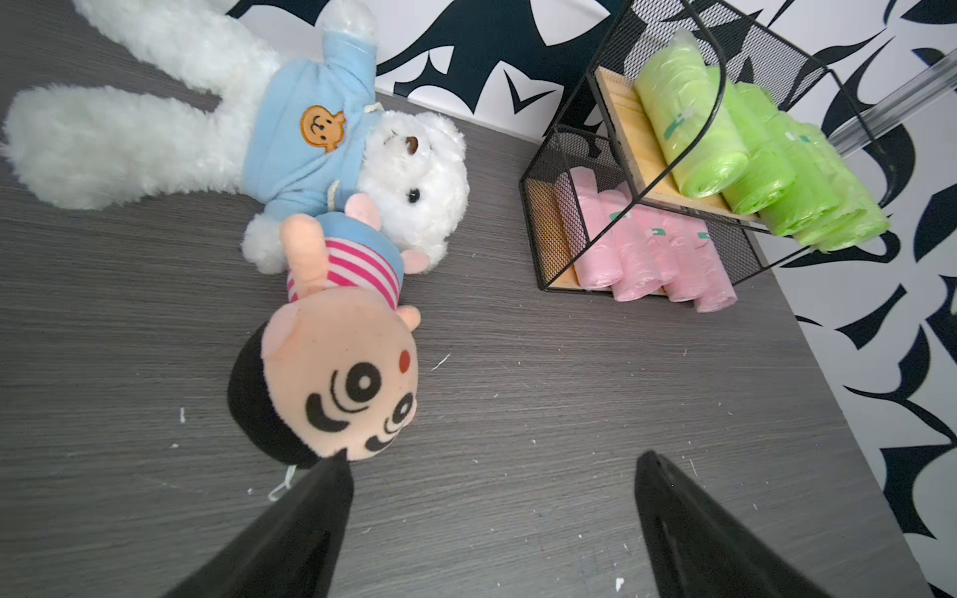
From the wrist camera, does the plush doll located at 337,382 show up left or right of the gripper?
Left
